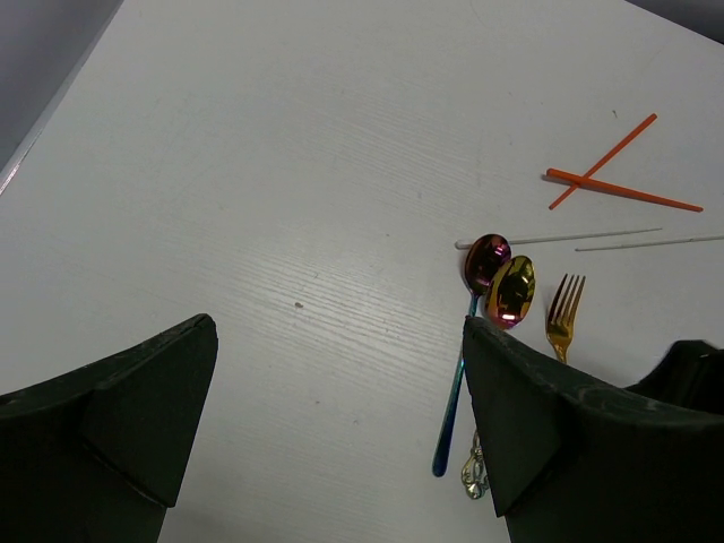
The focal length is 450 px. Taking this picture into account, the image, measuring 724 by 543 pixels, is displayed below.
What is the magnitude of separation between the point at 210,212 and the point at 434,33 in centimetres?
30.7

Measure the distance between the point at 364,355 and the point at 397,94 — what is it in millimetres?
260

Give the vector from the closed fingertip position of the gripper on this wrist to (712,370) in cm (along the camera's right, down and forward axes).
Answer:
(19.2, 3.3, 8.0)

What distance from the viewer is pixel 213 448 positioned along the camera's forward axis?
0.331 m

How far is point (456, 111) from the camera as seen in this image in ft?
1.474

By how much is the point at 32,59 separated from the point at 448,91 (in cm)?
38.1

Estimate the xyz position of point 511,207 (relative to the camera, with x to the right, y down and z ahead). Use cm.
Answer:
(15.4, -6.6, 43.1)

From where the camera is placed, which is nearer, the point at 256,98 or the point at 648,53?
the point at 256,98

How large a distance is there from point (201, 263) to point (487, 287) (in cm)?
24.4

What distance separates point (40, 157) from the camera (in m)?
0.363

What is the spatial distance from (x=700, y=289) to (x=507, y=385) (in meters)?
0.465

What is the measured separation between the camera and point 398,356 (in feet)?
1.224

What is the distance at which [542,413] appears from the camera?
8.5 centimetres

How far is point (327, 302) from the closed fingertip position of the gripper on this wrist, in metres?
0.225

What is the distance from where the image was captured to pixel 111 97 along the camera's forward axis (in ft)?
1.272

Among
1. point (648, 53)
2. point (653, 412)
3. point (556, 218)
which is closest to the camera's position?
point (653, 412)

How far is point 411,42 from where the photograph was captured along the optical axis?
46.2 cm

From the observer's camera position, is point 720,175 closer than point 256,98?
No

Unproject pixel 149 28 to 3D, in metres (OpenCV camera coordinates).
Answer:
(-0.191, -0.231, 0.412)

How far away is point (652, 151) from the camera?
48.3 cm

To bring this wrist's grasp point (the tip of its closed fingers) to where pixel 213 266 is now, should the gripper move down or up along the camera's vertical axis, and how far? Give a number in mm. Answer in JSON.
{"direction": "up", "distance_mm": 24}

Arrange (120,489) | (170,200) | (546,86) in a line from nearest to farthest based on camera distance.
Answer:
1. (120,489)
2. (170,200)
3. (546,86)

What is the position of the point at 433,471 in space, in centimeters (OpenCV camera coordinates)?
(6.4, 15.7, 35.4)

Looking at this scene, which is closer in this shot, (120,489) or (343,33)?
(120,489)

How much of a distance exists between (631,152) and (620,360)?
0.230 m

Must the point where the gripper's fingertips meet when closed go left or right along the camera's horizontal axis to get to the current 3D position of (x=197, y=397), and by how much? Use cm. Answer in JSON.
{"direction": "left", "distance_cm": 4.1}

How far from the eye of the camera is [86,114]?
0.380 meters
